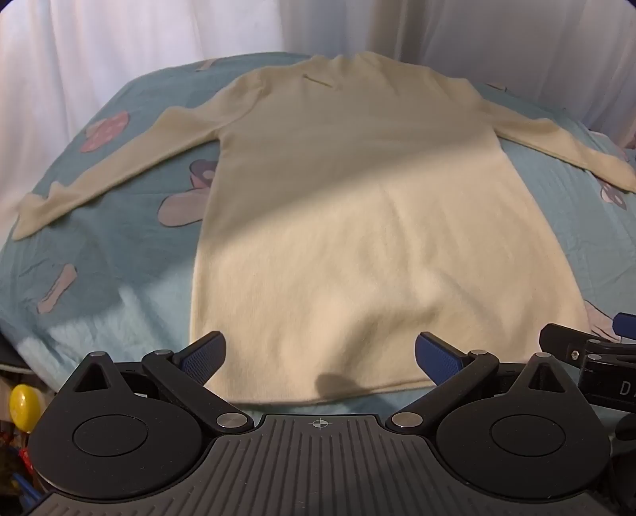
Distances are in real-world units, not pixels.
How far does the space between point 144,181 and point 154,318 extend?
0.691 feet

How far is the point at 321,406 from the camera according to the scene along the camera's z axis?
0.194 meters

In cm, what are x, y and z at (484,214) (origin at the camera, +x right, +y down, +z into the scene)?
(17.7, -5.4, 28.0)

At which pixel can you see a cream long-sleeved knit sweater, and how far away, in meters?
(338, 206), 0.282 meters

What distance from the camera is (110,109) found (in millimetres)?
473

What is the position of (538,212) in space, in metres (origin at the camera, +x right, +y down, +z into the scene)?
(0.264, -0.062, 0.283)

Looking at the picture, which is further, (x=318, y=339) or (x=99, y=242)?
(x=99, y=242)

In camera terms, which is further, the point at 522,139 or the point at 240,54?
the point at 240,54

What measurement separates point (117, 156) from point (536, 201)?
60.3cm

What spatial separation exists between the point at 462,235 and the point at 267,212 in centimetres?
19.1

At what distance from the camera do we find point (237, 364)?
0.207 meters

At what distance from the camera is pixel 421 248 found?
25.7 cm

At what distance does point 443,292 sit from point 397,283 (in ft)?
0.134

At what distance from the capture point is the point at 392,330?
219mm

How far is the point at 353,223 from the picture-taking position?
0.890 ft

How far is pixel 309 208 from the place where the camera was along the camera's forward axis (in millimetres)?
283

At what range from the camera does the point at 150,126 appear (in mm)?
409

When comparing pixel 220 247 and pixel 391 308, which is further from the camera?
pixel 220 247
